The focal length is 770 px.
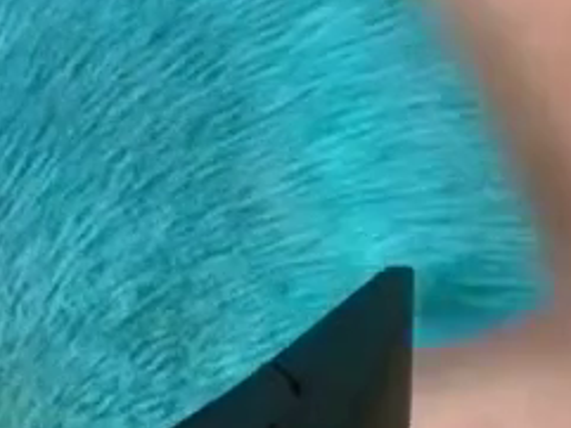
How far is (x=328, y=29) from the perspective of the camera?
0.12 meters

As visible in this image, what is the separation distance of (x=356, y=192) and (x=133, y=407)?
5.2 centimetres

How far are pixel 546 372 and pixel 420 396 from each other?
0.83 inches

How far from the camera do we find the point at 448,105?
116 millimetres

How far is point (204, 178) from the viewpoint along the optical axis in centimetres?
12.7

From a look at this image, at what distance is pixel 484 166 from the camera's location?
0.12 meters

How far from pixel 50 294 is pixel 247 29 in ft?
0.18

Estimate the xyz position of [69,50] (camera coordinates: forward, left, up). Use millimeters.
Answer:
(127, 32, 25)

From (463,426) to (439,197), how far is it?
0.04 m

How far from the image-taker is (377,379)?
7.5cm

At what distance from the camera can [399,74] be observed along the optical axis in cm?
11.7

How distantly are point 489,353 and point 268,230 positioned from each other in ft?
0.13

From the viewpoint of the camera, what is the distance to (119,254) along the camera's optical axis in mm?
132

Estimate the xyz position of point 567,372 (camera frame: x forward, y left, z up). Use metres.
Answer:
(0.120, -0.046, -0.026)

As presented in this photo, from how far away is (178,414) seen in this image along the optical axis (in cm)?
13.3

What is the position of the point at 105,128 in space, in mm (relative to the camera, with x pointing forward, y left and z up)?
(128, 27, 14)

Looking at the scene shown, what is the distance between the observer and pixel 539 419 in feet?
0.40

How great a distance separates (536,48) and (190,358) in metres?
0.07
